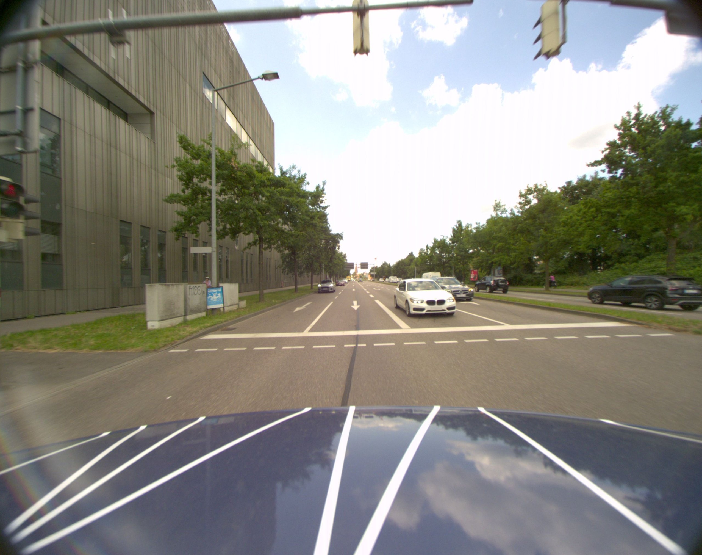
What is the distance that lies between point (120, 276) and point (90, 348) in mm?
9798

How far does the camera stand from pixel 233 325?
9.14 metres

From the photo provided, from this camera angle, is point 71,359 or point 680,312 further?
point 680,312

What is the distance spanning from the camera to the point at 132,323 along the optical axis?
8.67 meters

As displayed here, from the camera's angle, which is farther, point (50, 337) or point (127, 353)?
point (50, 337)

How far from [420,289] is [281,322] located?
21.9 feet

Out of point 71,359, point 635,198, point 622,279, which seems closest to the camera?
point 71,359

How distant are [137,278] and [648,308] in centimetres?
2749

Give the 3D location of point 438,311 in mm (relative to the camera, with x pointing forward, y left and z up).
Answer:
(8778, -3102, -1201)

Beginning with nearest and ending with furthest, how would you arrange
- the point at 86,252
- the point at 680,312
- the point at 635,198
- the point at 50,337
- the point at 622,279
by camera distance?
the point at 50,337 < the point at 680,312 < the point at 86,252 < the point at 635,198 < the point at 622,279

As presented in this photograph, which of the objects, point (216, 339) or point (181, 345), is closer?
point (181, 345)

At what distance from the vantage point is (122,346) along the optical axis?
20.7 ft

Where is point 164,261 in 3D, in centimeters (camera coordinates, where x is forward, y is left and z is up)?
(1700, 1257, 110)

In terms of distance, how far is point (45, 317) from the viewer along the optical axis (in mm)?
10329

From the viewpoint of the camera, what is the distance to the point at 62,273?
11039mm

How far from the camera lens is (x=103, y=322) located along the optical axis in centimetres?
912

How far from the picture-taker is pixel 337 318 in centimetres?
1050

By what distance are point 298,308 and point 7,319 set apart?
1085cm

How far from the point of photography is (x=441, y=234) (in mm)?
50479

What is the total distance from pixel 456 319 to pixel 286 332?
242 inches

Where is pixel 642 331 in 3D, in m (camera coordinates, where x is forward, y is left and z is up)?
(6.45, -7.64, -1.40)

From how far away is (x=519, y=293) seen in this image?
2482 cm

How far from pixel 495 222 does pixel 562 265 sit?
971cm
